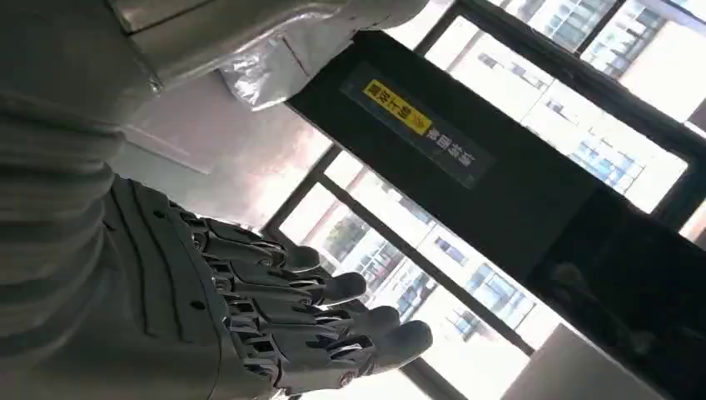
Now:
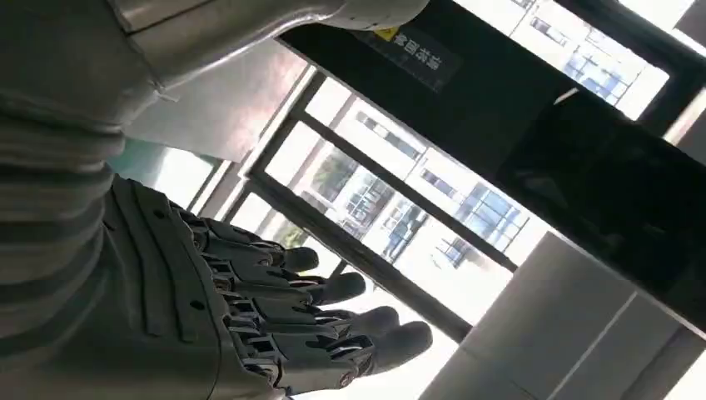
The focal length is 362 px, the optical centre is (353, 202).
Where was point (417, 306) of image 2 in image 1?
[420, 381]
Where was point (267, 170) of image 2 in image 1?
[281, 228]
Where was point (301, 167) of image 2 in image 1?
[315, 227]
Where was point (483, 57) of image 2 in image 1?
[514, 158]
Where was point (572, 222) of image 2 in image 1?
[609, 334]
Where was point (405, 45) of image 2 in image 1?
[438, 140]
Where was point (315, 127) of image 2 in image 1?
[332, 189]
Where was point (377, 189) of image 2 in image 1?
[388, 252]
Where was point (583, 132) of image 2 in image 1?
[617, 239]
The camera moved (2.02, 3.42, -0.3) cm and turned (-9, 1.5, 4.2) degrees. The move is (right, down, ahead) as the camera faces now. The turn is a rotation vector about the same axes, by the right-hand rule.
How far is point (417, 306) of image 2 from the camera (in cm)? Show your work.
In image 1: (420, 381)
Lens distortion: small
With the camera's turn undone = (420, 381) rotated by (9, -1.5, -4.2) degrees = (417, 310)
Parallax in y = 310 - 306 = 4 px, too small to triangulate
Depth by eye ~ 220.2 cm
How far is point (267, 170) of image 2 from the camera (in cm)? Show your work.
In image 1: (281, 228)
Lens distortion: small
With the camera's turn undone = (281, 228) rotated by (9, -1.5, -4.2) degrees = (271, 177)
Parallax in y = 177 - 170 = 7 px, too small to triangulate
Depth by eye ~ 241.1 cm
